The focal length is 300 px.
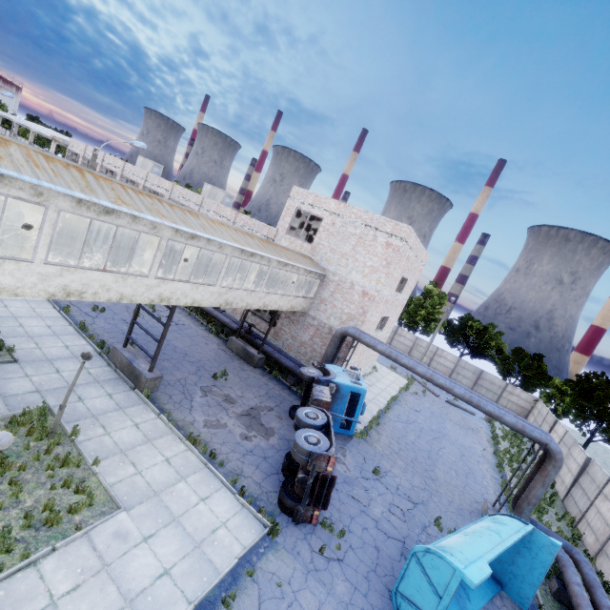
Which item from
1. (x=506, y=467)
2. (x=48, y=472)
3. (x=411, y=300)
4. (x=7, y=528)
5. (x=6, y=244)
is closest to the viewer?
(x=7, y=528)

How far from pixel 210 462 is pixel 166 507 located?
236 centimetres

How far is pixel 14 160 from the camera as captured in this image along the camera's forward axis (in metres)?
7.08

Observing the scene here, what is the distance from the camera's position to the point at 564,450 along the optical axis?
24.3 meters

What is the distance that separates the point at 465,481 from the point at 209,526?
15.8 m

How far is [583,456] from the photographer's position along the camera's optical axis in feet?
69.0

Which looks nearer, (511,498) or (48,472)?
(48,472)

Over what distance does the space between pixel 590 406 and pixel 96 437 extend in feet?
118

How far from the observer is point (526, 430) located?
559 inches

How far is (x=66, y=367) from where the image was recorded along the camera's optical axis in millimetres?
12906

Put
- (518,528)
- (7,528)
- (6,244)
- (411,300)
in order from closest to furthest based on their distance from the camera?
(7,528) → (6,244) → (518,528) → (411,300)

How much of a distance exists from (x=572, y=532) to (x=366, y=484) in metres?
14.1

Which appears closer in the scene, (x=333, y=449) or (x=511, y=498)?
(x=333, y=449)

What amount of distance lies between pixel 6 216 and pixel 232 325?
24.5m

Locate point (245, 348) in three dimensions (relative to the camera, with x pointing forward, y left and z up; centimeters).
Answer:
(2075, 405, -295)

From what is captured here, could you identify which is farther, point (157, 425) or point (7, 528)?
point (157, 425)

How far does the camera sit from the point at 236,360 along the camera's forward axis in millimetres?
20312

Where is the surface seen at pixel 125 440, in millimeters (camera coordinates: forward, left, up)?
(10719, 6314, -4773)

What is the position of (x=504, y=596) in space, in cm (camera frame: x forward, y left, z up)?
(1138, -745, -1086)

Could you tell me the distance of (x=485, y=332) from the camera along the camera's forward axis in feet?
141

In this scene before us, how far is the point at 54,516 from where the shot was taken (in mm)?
7547

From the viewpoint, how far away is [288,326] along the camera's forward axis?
23031 mm

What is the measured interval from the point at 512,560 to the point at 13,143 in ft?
67.9
